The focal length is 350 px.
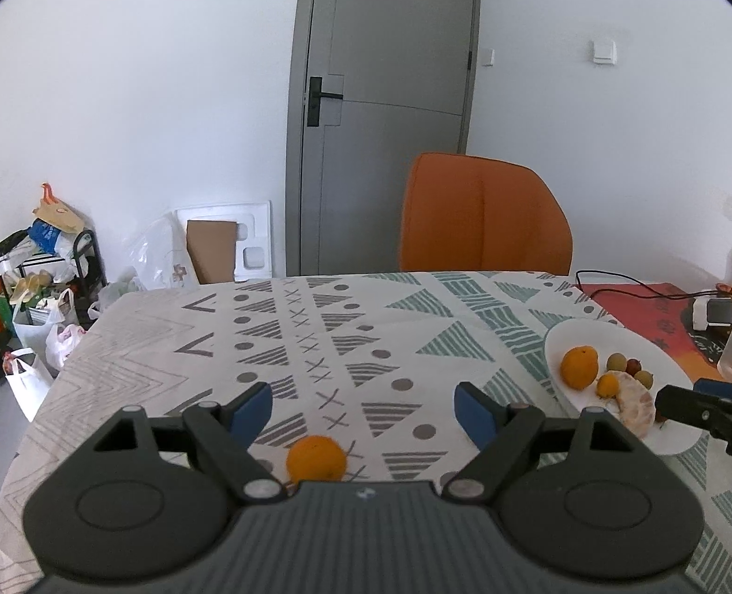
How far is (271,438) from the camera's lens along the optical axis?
0.230 metres

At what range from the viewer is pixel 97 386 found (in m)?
0.244

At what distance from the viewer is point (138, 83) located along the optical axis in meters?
1.078

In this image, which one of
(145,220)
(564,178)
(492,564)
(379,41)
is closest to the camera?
(492,564)

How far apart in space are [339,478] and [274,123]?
1.515m

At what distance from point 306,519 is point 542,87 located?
4.815 ft

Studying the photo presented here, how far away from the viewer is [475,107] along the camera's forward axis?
4.872 feet

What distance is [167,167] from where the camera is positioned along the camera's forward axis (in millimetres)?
1313

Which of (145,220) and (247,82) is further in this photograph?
(145,220)

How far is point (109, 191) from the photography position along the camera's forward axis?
1.261 m

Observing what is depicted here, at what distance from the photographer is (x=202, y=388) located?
26.5 cm

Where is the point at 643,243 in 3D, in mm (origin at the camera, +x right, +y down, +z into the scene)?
(794, -158, 750)

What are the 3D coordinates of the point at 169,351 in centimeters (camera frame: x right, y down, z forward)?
(-19.5, 5.3, 30.3)

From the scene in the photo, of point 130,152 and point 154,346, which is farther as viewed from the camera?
point 130,152

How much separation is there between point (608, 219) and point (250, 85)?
1.477m

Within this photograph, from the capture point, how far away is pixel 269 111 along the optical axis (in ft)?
4.376

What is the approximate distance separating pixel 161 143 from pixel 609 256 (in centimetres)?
180.2

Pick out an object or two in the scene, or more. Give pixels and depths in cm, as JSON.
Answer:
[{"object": "lone orange", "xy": [316, 459], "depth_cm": 19.2}, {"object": "tablecloth", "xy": [285, 348], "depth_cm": 32.4}]
